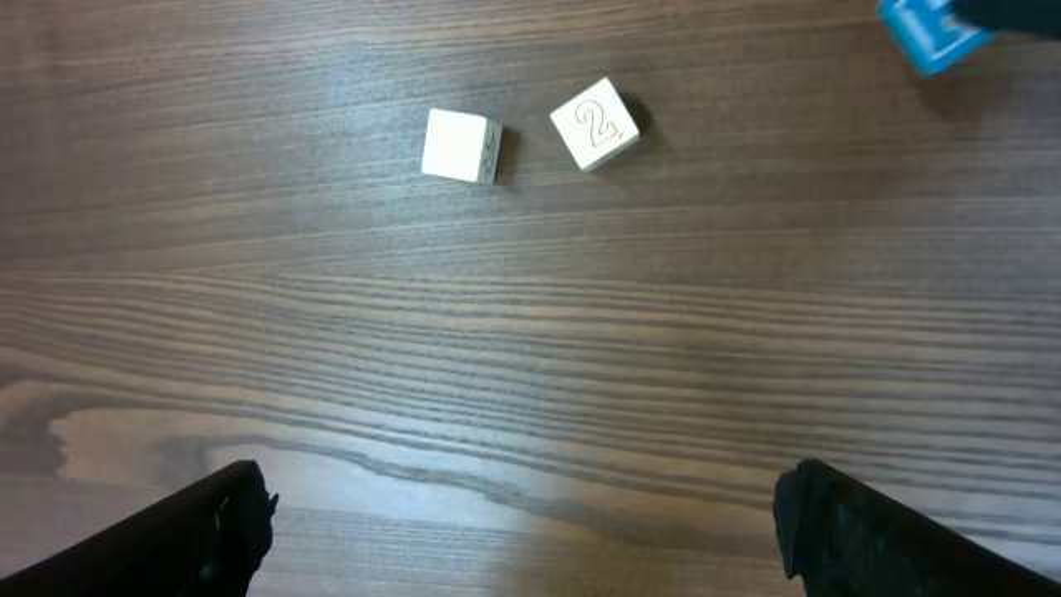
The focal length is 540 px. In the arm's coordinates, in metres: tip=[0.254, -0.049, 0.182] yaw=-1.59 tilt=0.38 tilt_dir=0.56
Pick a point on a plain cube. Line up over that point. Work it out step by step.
Plain cube: pixel (461, 143)
Where the gripper would land: (609, 314)
Gap right in the image ≈ -0.070 m
Gap up in the image ≈ 0.084 m
Image right, in the arm's axes = (cos(yaw), sin(yaw)) = (cos(-1.59), sin(-1.59)) = (-0.019, -1.000)
Image up, in the arm's axes = (-sin(yaw), cos(yaw)) = (1.000, -0.019)
Move = gap right · image right + gap up · image up = -0.070 · (-0.019, -1.000) + 0.084 · (1.000, -0.019) = (0.085, 0.068) m
New position = tip + move = (0.254, -0.049) + (0.085, 0.068) = (0.339, 0.019) m
Distance to move = √(0.085² + 0.068²) = 0.109 m
Lined up before moving (within 0.02 m)? 0.109 ≥ 0.02, so no
